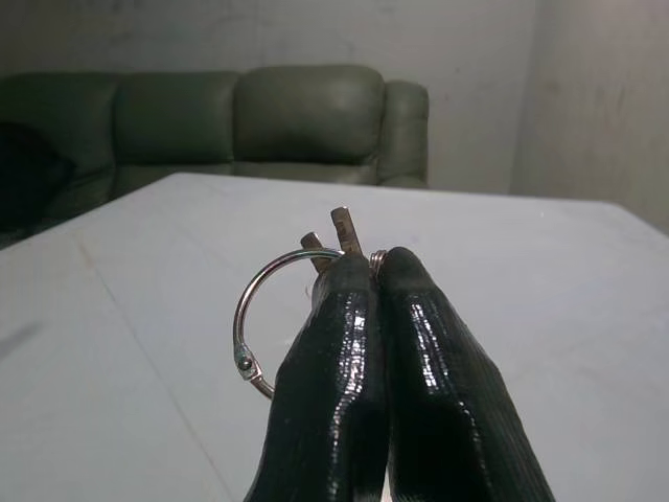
Next: the point at (66, 430) or the point at (340, 323), which is closer to the camera?
a. the point at (66, 430)
b. the point at (340, 323)
b.
Next: the point at (220, 244) or the point at (335, 294), which is closer to the camera?
a. the point at (220, 244)
b. the point at (335, 294)
b.
Can you measure the point at (220, 244) to the point at (335, 294)?
a. 9.5 inches
b. 16.9 inches
b.
Please tell me the depth of the point at (129, 459) as seen from the camera.
a. 8.5 inches
b. 4.3 inches
a.
Is distance camera to the point at (98, 424) smaller than 20 inches?
a. Yes
b. No
a.
Estimate the distance between the camera and the point at (29, 437).
a. 14.5 inches
b. 23.5 inches
c. 38.1 inches
d. 8.9 inches
d.
